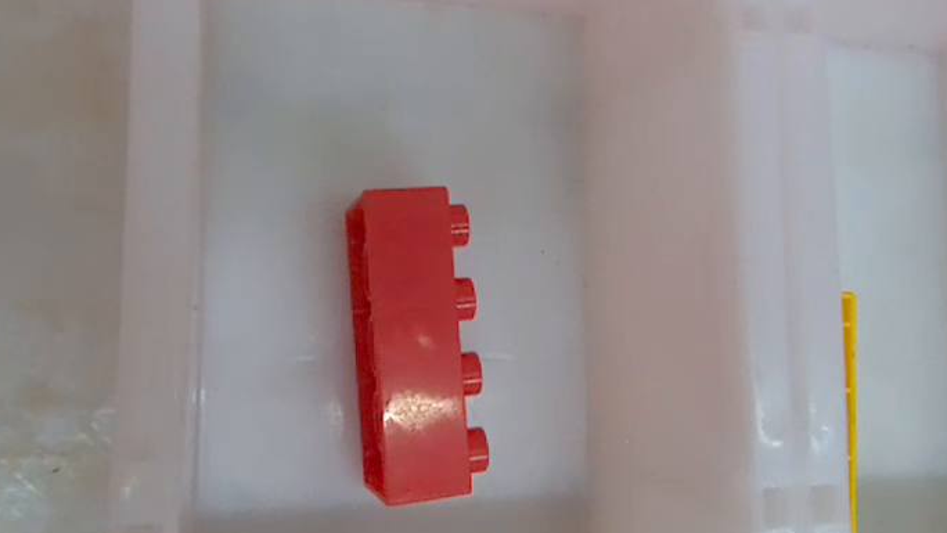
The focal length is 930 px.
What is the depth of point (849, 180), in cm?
27.8
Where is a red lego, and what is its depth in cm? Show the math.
Location: (411, 303)
Edges: (354, 349), (460, 342)
Size in pixels = sqrt((460 - 354)^2 + (349 - 342)^2) = 106 px
Actual size: about 2.3 cm
Distance = focal length * actual size / size in pixels = 930 * 2.3 / 106 = 20.2 cm
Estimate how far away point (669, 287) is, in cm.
20.5
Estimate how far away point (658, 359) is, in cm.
21.0
